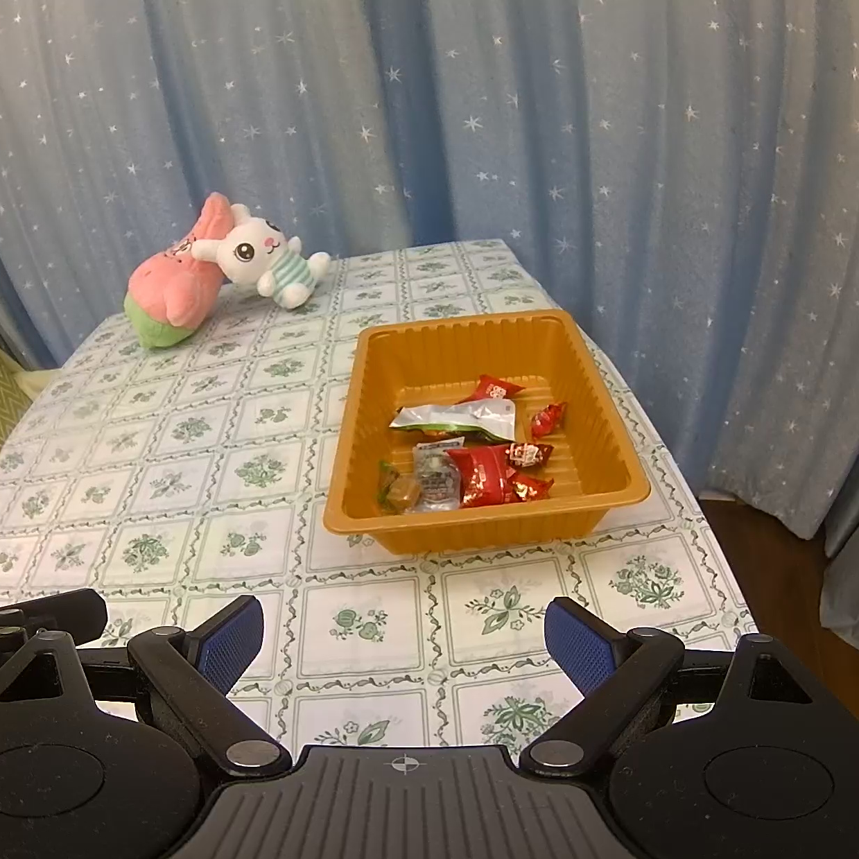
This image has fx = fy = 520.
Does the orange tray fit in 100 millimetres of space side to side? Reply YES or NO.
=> NO
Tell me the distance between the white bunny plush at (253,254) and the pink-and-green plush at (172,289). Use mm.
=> 125 millimetres
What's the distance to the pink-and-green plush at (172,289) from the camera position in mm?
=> 640 millimetres
